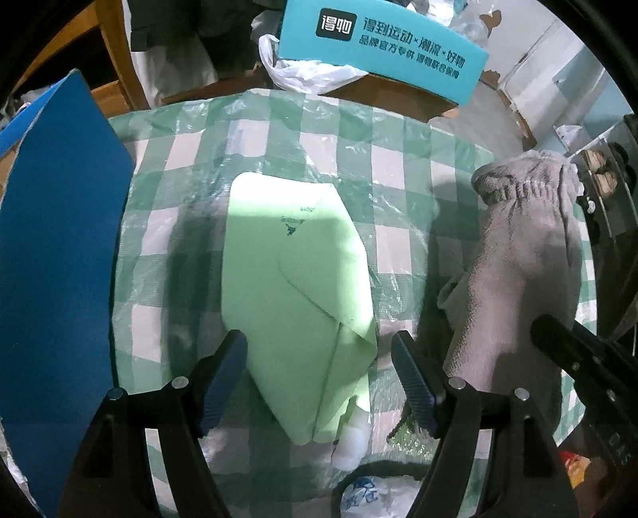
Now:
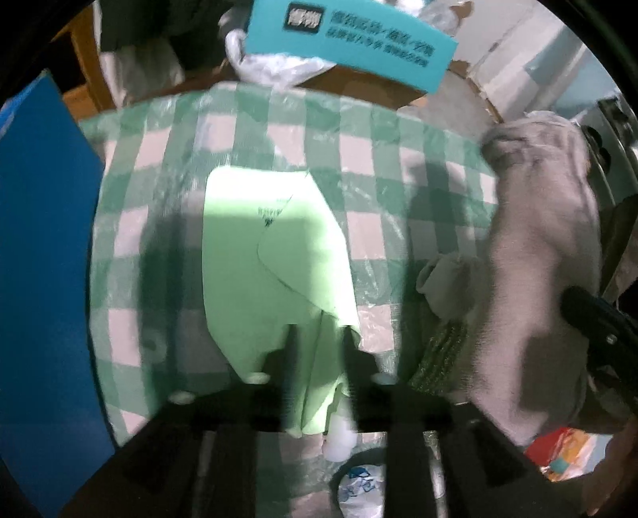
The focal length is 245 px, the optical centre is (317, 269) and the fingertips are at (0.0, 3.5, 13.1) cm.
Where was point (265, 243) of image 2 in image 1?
[287, 252]
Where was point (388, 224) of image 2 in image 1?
[416, 240]
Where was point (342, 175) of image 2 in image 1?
[373, 188]
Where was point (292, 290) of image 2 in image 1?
[310, 301]
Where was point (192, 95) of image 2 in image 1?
[225, 99]
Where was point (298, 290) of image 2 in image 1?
[315, 301]
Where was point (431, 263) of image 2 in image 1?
[453, 280]
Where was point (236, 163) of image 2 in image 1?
[268, 171]
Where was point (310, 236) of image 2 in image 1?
[330, 248]
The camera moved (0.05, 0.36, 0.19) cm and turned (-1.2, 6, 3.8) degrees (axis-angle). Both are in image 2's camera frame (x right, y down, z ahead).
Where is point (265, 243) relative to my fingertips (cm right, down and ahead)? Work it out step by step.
In image 1: (287, 252)
Lens distortion: small
Corrected for the turn = (287, 252) rotated by (1.2, -6, -3.8) degrees = (259, 249)
Disparity in x = 259 − 265 = -6 px, too small to triangulate
Depth ≈ 14.4 cm
Right of the camera = (x − centre x) × depth ÷ focal length = (265 − 317) × 14.4 ÷ 245 = -3.1 cm
Down from the camera = (y − centre y) × depth ÷ focal length = (243 − 269) × 14.4 ÷ 245 = -1.5 cm
Offset = (right, down, depth) − fingertips = (-3.1, -1.5, 14.4) − (0.0, 3.5, 13.1) = (-3.1, -5.0, 1.3) cm
Would closing now pinch that exact spot? no
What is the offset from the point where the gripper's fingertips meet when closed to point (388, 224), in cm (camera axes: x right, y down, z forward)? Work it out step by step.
In image 1: (416, 240)
Lens distortion: small
Corrected for the turn = (416, 240) rotated by (1.2, -6, -3.8) degrees = (385, 230)
Disparity in y = 230 − 224 = 6 px, too small to triangulate
Depth ≈ 18.2 cm
Right of the camera ≈ 5.5 cm
Down from the camera ≈ -3.4 cm
Offset = (right, down, depth) − fingertips = (5.5, -3.4, 18.2) − (0.0, 3.5, 13.1) = (5.5, -6.9, 5.1) cm
Would closing now pinch that exact spot? no
